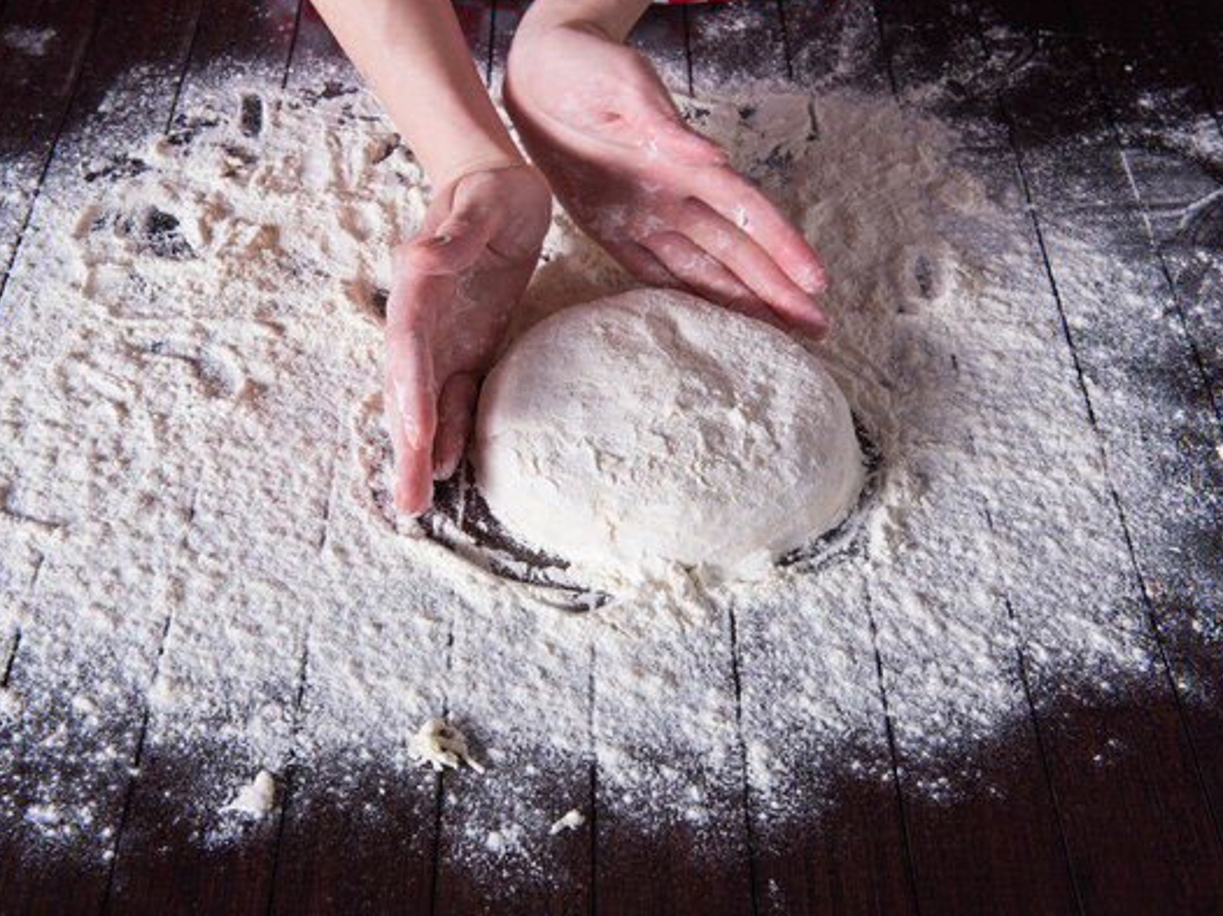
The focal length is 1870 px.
* **the dough ball camera range:** 0.91 m.
* **the spot at x=418, y=721 depth from viewpoint:** 0.87 m.
* **farther from camera (the spot at x=574, y=702 vs the spot at x=609, y=224):** The spot at x=609, y=224.
* **the dough ball at x=665, y=439–the spot at x=609, y=224 distance:** 0.17 m.
* **measured distance the spot at x=418, y=721 to the spot at x=1196, y=416:** 0.44 m.
* **the spot at x=1196, y=416 camera depth:** 0.99 m.
